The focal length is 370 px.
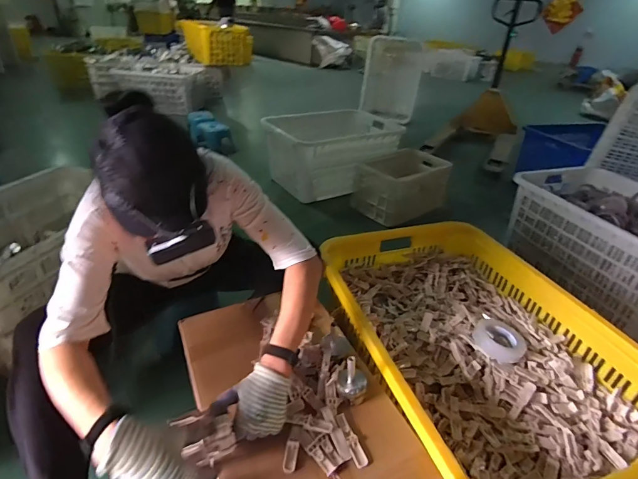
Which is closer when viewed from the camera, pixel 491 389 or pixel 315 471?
pixel 315 471

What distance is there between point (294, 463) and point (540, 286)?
0.86 metres

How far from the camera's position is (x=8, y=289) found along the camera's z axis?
1038mm

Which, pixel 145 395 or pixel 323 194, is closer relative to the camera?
pixel 145 395

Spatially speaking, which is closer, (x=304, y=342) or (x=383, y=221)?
(x=304, y=342)

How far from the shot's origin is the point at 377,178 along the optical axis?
2.15 m

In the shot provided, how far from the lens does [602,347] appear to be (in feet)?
3.13

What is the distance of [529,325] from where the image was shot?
3.516ft

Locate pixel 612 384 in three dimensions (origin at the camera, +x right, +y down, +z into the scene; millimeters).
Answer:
(758, 373, 951)

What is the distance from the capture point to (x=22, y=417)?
2.545 feet

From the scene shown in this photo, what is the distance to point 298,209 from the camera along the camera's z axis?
2457mm

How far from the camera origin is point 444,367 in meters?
0.96

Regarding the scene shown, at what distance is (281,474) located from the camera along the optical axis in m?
0.65

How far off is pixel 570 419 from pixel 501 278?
0.47m

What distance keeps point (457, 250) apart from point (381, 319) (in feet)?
1.62

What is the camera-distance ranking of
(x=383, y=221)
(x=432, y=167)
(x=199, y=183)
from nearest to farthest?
(x=199, y=183) → (x=383, y=221) → (x=432, y=167)

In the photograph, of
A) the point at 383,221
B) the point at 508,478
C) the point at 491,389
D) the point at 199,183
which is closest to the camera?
the point at 199,183

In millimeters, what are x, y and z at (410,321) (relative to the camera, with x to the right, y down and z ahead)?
(263, 236, 1062)

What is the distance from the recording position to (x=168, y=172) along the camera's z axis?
0.58 meters

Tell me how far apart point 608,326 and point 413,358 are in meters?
0.51

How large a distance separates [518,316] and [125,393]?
1.27 meters

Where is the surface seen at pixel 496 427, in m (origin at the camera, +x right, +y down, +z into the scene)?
(0.407, 0.429, 0.843)

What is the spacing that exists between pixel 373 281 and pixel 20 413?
0.95m
